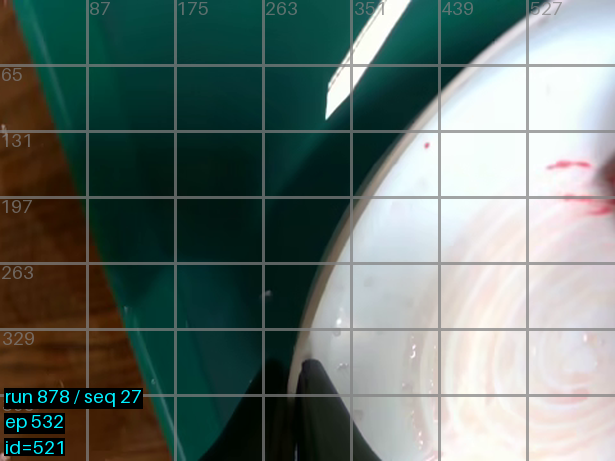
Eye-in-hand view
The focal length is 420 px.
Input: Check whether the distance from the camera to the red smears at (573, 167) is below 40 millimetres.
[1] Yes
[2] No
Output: [2]
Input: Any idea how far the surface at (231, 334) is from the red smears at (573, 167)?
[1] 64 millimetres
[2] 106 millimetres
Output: [2]
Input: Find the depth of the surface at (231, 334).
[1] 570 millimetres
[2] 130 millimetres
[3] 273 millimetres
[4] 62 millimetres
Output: [2]
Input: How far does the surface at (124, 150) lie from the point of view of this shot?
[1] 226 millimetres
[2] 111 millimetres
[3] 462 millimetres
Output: [2]
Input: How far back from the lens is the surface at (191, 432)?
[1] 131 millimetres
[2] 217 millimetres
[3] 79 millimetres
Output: [1]
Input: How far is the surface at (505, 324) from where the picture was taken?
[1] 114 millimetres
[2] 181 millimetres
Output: [1]
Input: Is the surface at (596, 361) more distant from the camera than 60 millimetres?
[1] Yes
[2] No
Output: [1]
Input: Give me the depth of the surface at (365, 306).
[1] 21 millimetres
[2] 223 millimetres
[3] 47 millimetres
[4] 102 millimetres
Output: [4]
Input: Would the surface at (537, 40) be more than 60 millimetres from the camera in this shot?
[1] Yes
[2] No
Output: [1]
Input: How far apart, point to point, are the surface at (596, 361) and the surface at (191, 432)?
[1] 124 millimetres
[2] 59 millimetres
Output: [1]
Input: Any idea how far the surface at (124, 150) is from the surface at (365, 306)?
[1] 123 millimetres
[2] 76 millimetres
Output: [2]
